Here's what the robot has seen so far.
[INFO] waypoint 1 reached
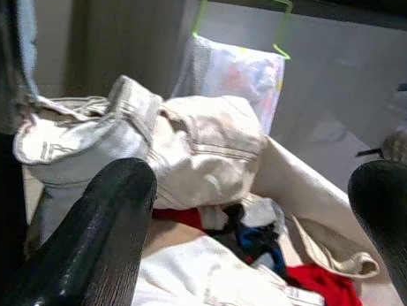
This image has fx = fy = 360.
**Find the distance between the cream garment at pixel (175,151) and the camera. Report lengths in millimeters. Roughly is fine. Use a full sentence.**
The cream garment at pixel (175,151) has a depth from the camera of 302 mm.

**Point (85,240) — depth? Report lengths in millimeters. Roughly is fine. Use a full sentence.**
From where the picture was taken, point (85,240) is about 64 mm away.

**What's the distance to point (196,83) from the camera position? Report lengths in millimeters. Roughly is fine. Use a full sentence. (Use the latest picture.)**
The camera's distance to point (196,83) comes out to 558 mm.

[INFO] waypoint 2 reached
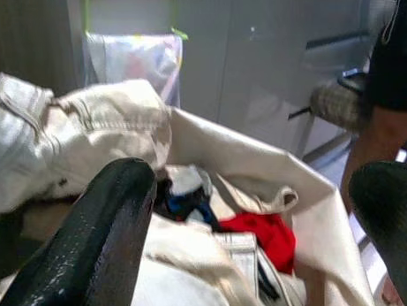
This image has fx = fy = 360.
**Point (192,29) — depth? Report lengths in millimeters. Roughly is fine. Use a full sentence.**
The depth of point (192,29) is 739 mm.

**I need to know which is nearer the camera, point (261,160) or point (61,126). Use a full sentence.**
When point (261,160) and point (61,126) are compared by distance to the camera, the closer is point (61,126).

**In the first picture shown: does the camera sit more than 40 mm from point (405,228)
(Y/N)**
Y

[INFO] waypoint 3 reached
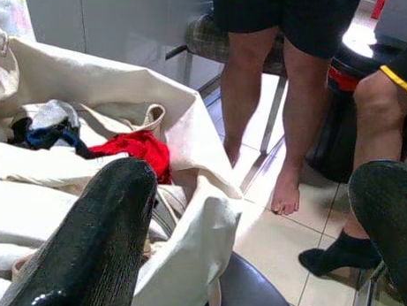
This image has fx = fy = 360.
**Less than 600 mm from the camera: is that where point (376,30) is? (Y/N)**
N

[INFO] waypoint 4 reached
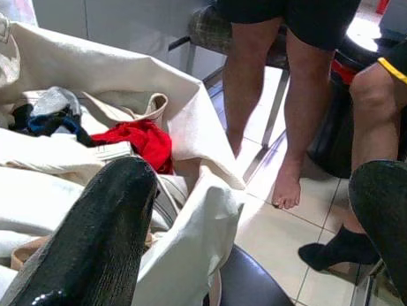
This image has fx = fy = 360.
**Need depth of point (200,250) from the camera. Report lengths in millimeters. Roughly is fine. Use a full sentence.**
In this image, the depth of point (200,250) is roughly 291 mm.

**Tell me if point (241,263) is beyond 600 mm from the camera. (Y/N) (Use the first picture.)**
N

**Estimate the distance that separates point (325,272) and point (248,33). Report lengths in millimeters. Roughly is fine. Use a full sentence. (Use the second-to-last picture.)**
In the real scene, point (325,272) and point (248,33) are separated by 662 mm, point to point.

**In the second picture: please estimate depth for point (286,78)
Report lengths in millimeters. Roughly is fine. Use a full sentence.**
Point (286,78) appears at a camera distance of 1031 mm.

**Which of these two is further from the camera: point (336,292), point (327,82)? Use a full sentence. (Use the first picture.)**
Between point (336,292) and point (327,82), the one lying at greater depth is point (327,82).

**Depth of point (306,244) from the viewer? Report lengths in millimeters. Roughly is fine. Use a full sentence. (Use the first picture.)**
The image puts point (306,244) at a depth of 446 mm.

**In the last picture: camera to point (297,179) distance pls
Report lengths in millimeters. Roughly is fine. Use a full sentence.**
The camera is separated from point (297,179) by 1116 mm.

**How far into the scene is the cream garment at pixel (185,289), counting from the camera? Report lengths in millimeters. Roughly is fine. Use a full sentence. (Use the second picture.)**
In camera coordinates, the cream garment at pixel (185,289) has a depth of 297 mm.

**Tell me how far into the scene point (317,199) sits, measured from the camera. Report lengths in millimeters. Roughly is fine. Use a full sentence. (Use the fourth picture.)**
Measured from the camera, point (317,199) is 1116 mm away.

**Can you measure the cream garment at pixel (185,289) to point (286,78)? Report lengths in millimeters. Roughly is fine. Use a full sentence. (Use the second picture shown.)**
Measured in 3D, the distance from the cream garment at pixel (185,289) to point (286,78) is 845 mm.

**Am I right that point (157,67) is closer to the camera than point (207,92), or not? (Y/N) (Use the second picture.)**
Y

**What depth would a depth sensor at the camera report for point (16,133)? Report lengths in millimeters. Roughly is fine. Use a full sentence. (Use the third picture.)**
The camera is separated from point (16,133) by 444 mm.

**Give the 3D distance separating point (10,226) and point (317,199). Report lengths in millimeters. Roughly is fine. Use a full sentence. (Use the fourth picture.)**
A straight line from point (10,226) to point (317,199) would be 1000 mm long.

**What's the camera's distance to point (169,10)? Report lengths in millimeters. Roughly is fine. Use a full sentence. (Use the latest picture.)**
Point (169,10) lies at roughly 1066 mm from the camera.

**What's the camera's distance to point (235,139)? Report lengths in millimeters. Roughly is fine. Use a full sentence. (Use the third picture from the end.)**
From where the picture was taken, point (235,139) is about 472 mm away.

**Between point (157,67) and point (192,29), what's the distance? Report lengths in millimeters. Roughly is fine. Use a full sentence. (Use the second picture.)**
The straight-line distance between point (157,67) and point (192,29) is 176 mm.

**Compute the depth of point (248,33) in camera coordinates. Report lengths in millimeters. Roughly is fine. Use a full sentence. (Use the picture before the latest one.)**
Point (248,33) lies at roughly 902 mm from the camera.

